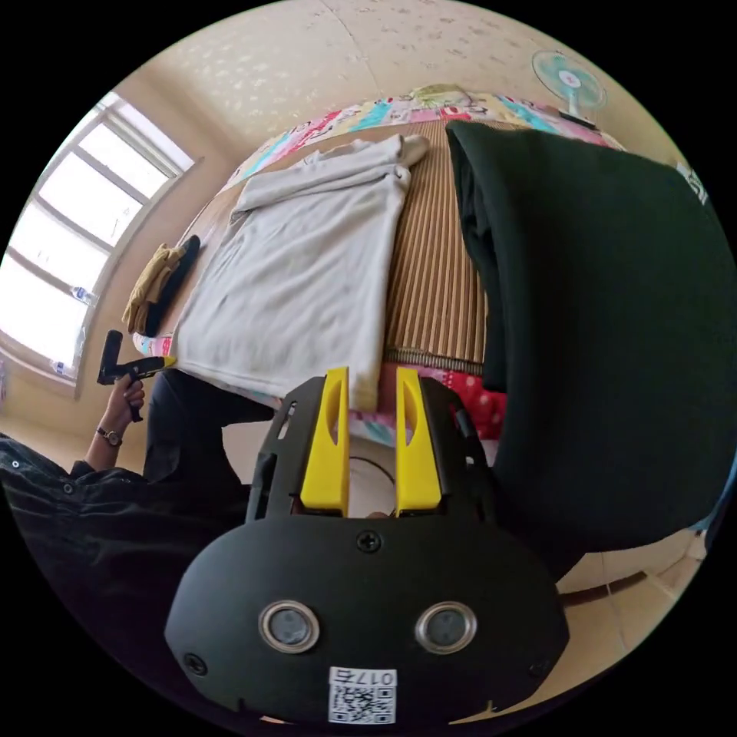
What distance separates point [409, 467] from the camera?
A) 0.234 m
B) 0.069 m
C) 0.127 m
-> B
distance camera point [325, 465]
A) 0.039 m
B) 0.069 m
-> B
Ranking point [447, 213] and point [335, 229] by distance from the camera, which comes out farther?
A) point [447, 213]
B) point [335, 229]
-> B
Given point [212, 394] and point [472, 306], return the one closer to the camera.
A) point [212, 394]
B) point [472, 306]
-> B
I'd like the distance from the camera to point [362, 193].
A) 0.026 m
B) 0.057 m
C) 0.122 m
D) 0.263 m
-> D
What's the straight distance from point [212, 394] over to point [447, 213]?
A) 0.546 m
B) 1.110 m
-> A
